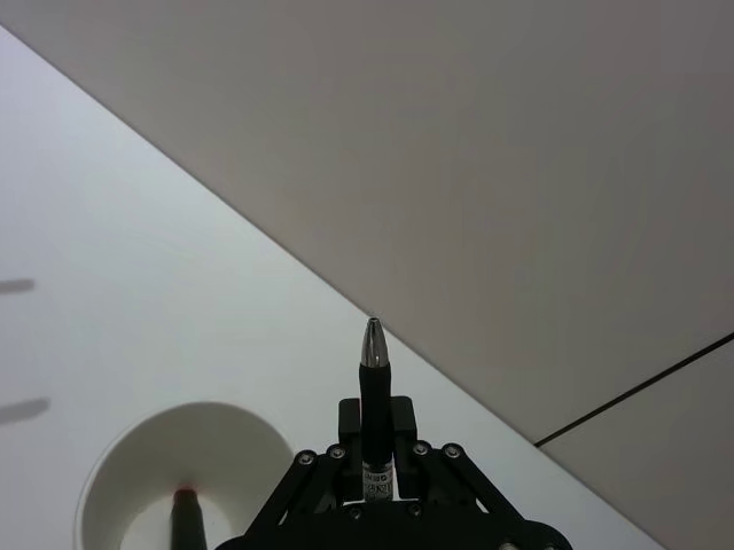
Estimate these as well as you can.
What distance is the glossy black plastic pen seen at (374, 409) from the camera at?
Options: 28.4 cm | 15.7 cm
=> 15.7 cm
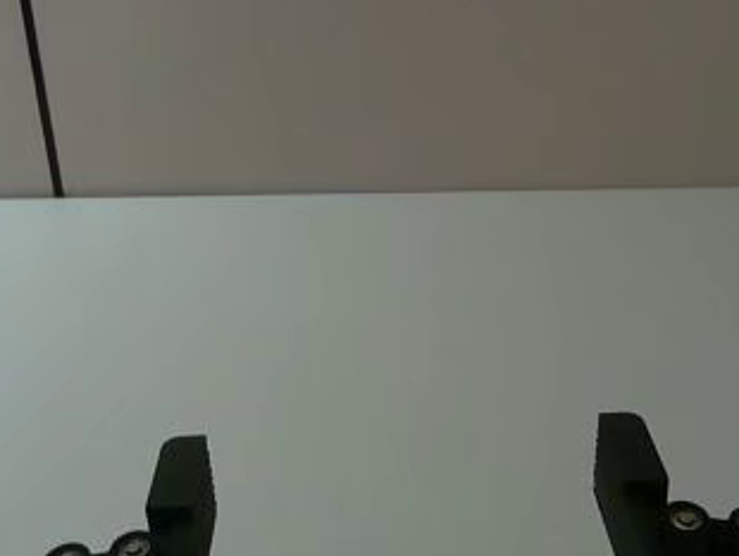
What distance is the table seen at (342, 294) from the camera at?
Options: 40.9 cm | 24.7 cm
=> 40.9 cm
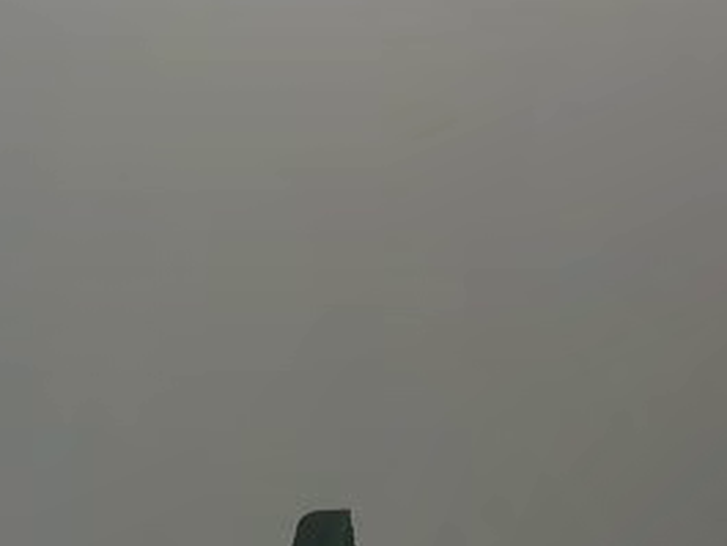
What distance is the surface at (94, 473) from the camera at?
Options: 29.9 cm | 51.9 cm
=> 51.9 cm
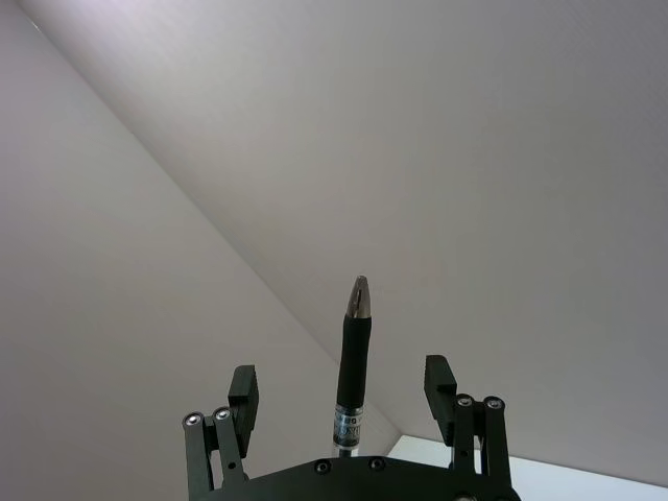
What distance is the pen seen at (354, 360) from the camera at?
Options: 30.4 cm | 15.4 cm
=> 15.4 cm
